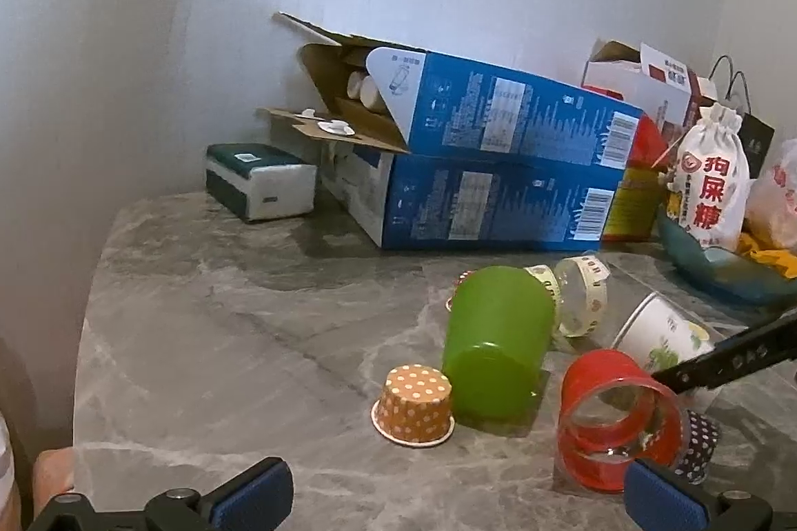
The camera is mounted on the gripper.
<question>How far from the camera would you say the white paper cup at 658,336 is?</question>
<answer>Around 32.7 cm.</answer>
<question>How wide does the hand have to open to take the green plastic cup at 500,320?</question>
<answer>Looks like 6.1 cm.</answer>
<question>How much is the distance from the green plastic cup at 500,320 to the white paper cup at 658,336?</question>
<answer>Looks like 11.1 cm.</answer>
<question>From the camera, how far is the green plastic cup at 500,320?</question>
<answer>The depth is 30.6 cm.</answer>
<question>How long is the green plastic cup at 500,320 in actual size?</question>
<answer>I'd say 10.1 cm.</answer>
